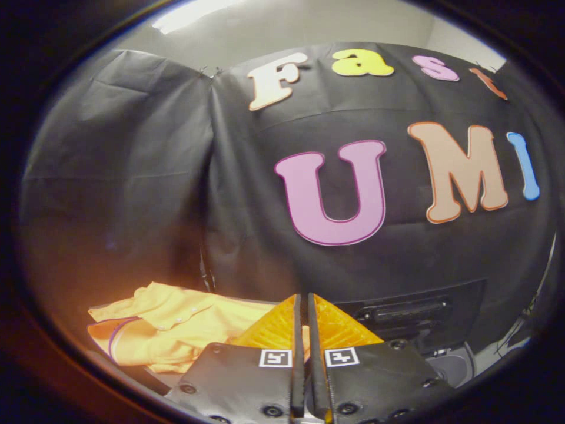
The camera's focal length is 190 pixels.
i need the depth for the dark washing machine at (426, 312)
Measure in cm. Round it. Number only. 22
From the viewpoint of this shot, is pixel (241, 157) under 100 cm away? Yes.
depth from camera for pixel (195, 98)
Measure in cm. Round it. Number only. 60
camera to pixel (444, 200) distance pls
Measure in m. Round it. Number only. 0.34
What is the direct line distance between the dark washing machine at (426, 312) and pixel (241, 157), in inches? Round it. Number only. 26
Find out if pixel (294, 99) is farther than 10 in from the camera Yes.
